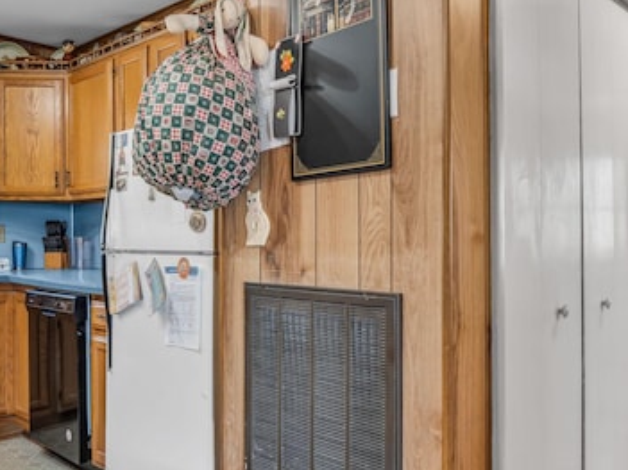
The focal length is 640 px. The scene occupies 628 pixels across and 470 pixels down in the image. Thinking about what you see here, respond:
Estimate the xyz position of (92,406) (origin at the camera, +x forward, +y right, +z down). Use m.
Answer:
(3.15, -1.04, 0.82)

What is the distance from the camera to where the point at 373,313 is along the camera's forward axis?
1.57 meters

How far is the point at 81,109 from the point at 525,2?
10.7ft

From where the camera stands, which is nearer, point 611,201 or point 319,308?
point 319,308

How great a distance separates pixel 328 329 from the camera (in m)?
1.68

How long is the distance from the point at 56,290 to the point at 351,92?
7.98 feet

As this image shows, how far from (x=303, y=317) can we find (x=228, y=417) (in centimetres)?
51

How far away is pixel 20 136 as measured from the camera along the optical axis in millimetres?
4386

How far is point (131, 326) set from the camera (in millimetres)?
2530

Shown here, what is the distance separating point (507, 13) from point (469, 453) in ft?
3.71

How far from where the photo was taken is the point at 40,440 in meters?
3.57

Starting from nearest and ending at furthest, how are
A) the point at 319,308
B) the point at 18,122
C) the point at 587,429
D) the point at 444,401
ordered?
the point at 444,401 → the point at 319,308 → the point at 587,429 → the point at 18,122

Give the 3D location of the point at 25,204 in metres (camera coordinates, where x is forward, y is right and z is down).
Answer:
(4.75, -1.99, -0.21)

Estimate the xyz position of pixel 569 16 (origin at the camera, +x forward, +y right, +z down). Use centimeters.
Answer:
(198, 82, -70)

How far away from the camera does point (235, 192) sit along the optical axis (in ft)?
6.07

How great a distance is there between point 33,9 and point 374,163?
333 centimetres

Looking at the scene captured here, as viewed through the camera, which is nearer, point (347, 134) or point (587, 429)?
point (347, 134)

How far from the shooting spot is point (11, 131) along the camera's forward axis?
4.37 metres

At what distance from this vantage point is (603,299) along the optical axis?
2.12m

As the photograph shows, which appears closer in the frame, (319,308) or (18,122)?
(319,308)

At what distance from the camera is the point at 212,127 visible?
1696mm

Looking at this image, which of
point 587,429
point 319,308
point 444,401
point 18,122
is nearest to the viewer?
point 444,401

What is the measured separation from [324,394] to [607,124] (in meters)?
1.39
